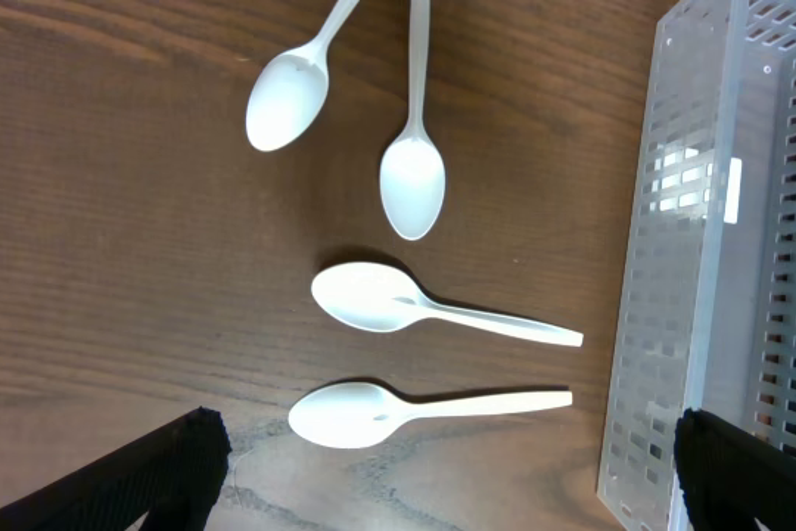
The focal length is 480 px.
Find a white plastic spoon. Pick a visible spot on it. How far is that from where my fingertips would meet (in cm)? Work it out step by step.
Where the fingertips would meet: pixel (440, 436), depth ≈ 9.5 cm
White plastic spoon: pixel (289, 90), depth ≈ 26.1 cm
Forward = object depth − fingertip depth = 26.1 − 9.5 = 16.6 cm
Right of the fingertips ≈ -8.5 cm
Down from the fingertips ≈ -13.0 cm
Straight-line distance = √(forward² + right² + down²) = √(16.6² + (-8.5)² + (-13.0)²) = 22.7 cm
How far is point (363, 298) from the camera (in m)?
0.267
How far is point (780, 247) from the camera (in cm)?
32.1
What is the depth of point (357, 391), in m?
0.271
